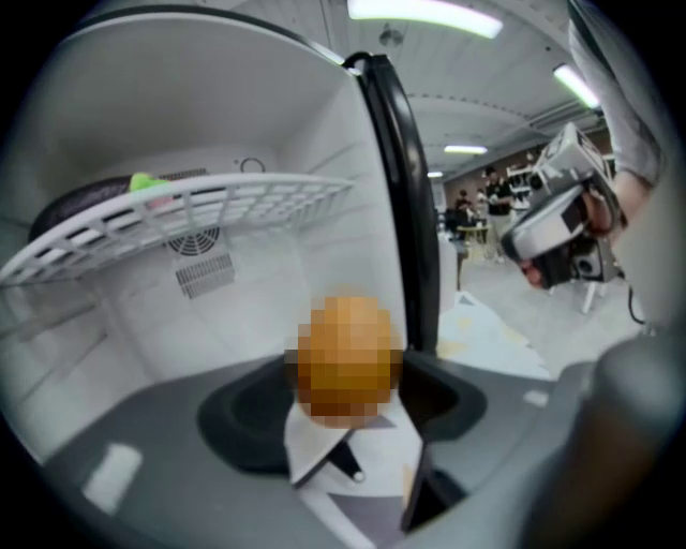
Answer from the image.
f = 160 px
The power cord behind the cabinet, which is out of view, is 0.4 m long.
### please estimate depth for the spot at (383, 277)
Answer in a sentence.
The camera is 21.1 centimetres from the spot at (383, 277).

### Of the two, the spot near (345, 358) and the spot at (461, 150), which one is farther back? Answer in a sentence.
The spot at (461, 150) is the farther one.

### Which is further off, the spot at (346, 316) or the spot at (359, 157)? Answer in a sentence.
The spot at (359, 157) is more distant.

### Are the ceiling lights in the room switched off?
No, they are on.

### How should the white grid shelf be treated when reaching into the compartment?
Move slowly around it and avoid bumping it, so that whatever rests on it stays in place.

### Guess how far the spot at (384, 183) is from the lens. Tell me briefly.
Depth: 17.4 centimetres.

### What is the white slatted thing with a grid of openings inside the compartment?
A shelf or rack

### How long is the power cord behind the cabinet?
The power cord behind the cabinet is 0.4 m long.

